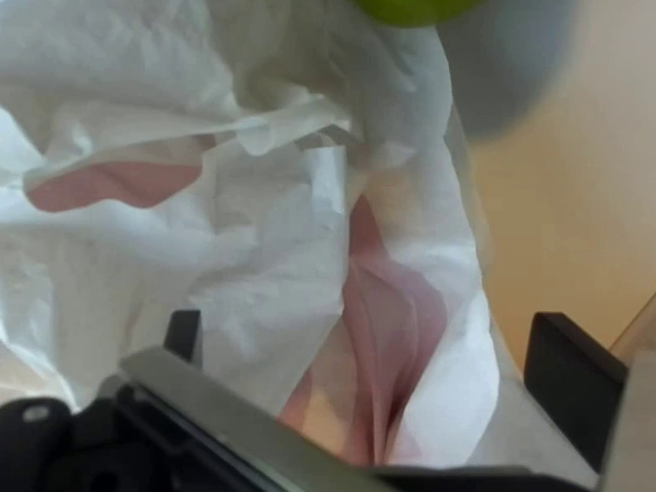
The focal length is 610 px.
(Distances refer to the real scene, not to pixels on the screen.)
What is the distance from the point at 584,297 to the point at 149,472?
0.23 metres

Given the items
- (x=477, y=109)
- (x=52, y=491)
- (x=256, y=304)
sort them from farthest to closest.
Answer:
(x=477, y=109) → (x=256, y=304) → (x=52, y=491)

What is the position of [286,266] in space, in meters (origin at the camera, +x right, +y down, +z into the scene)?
(-0.015, 0.007, 0.211)

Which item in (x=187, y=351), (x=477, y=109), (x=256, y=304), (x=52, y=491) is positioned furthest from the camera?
(x=477, y=109)

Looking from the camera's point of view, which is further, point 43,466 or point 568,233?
point 568,233

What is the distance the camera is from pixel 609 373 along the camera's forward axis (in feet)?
0.45

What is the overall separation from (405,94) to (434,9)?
0.03 metres

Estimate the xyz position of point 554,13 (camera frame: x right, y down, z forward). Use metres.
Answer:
(0.085, -0.089, 0.245)

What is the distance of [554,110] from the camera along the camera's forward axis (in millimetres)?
258

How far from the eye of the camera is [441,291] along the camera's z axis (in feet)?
0.82

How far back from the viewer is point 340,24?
8.81 inches

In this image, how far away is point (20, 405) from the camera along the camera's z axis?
97 millimetres

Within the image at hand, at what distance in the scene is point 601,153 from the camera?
10.46 inches

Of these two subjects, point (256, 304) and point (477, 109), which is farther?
point (477, 109)

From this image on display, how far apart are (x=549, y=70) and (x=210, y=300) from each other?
16.1cm

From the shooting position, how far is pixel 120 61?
0.18 m

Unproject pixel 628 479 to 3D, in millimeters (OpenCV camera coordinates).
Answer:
(41, 32, 90)

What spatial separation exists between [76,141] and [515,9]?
172 millimetres

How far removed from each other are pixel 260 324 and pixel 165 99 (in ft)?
0.27

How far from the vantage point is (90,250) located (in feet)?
0.60

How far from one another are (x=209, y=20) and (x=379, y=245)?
0.362ft

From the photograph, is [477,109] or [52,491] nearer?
[52,491]

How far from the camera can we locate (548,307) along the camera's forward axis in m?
0.29
